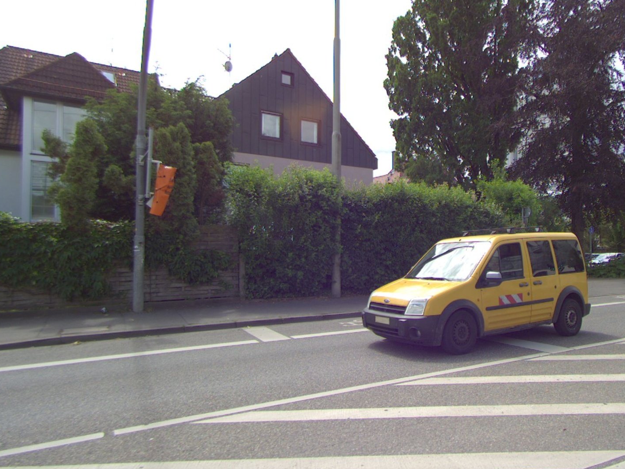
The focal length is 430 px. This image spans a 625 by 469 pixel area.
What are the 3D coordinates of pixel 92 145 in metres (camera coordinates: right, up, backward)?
(-4.99, 1.95, -10.36)

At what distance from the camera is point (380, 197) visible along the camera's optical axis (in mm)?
12871

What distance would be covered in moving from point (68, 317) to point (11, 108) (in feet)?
49.1

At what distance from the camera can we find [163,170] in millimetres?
9009

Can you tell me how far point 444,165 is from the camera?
31306 millimetres

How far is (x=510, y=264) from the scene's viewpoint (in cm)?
728

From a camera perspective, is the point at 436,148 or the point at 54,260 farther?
the point at 436,148

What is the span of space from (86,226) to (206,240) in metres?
2.69

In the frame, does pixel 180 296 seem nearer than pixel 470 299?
No

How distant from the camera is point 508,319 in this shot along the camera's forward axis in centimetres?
664

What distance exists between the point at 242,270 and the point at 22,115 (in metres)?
12.6

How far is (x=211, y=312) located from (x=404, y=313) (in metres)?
4.72

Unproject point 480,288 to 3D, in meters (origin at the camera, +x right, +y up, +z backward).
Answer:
(2.55, -0.79, -6.35)

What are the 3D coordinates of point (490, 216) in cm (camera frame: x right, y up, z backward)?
(633, 61, -1492)

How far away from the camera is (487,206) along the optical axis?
15.2 metres

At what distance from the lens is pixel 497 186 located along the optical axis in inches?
675

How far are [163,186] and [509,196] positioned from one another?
45.5ft

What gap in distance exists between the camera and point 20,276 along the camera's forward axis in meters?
9.82

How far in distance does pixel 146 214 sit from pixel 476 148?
2896 centimetres

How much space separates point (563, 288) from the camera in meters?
7.22

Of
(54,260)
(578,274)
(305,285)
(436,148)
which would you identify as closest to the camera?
(578,274)

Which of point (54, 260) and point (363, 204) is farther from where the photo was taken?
point (363, 204)

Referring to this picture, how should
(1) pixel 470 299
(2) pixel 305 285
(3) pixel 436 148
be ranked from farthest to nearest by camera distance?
(3) pixel 436 148 → (2) pixel 305 285 → (1) pixel 470 299
